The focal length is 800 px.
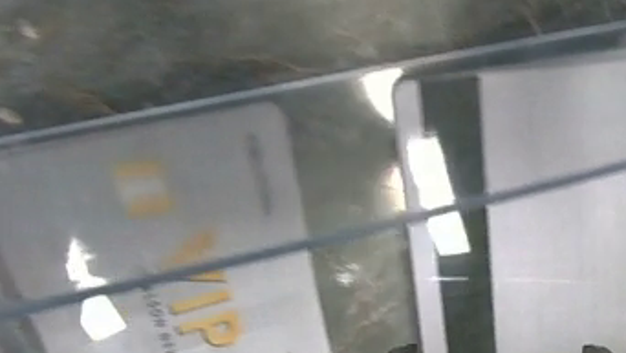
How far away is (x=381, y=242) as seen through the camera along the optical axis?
187mm

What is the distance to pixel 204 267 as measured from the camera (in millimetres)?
175

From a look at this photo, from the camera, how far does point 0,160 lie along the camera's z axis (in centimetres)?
16.1

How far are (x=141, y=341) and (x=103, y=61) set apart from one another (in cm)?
5.8

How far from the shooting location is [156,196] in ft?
0.556

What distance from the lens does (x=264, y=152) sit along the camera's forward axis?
0.562 feet

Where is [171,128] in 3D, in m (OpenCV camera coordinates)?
(-0.026, -0.009, 0.165)

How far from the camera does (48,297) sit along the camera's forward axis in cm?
17.3

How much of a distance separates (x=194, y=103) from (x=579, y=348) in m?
0.118

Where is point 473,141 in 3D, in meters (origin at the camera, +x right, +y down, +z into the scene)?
(0.036, -0.008, 0.177)

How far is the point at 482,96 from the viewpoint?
0.174 meters

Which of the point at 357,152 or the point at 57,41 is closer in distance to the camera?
the point at 57,41

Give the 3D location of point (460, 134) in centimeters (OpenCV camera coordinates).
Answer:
(3.3, -1.0, 17.7)

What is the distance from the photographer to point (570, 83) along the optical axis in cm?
17.3

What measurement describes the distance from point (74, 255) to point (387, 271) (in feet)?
0.218

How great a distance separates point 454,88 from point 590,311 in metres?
0.073

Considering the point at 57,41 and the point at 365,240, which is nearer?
the point at 57,41

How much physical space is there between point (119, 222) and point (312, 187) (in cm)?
3.8

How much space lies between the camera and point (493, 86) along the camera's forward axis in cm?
17.4

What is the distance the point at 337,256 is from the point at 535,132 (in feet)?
0.175
